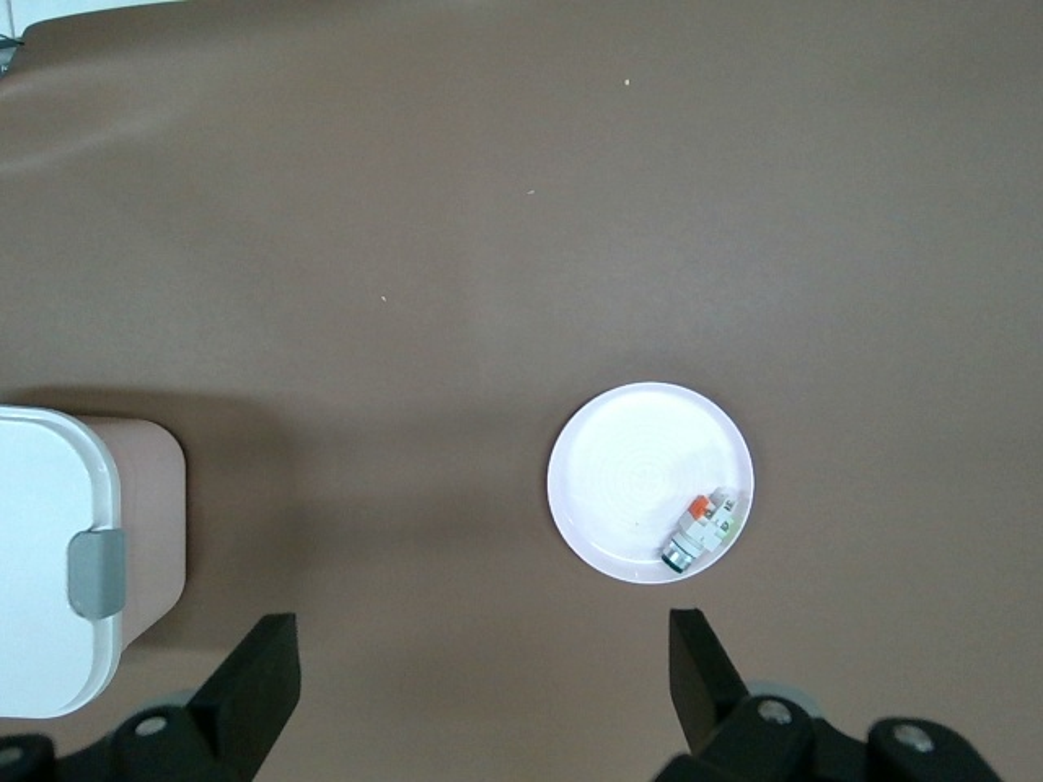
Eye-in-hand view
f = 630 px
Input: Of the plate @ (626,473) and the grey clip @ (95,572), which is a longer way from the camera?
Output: The plate.
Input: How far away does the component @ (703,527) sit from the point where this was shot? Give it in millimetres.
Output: Estimated at 551 millimetres.
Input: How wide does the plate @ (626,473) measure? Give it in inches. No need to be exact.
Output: 7 inches or so.
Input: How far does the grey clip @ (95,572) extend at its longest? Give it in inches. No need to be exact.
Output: Roughly 3 inches at its longest.
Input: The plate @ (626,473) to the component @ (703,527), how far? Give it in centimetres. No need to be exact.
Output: Looks like 8 centimetres.
